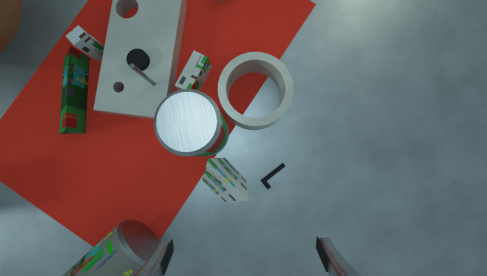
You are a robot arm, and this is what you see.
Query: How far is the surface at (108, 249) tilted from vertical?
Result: approximately 59°
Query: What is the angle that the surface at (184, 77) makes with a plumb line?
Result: approximately 90°
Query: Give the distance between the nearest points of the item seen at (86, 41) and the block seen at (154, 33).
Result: approximately 0.7 centimeters
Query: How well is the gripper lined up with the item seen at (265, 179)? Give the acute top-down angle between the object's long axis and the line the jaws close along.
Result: approximately 37°
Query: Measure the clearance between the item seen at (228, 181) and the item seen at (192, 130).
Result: approximately 1.1 centimeters
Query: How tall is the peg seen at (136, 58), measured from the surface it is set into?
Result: approximately 0.9 centimeters
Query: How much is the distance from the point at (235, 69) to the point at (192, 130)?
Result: approximately 12.7 centimeters
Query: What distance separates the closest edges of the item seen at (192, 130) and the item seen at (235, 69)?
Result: approximately 0.6 centimeters
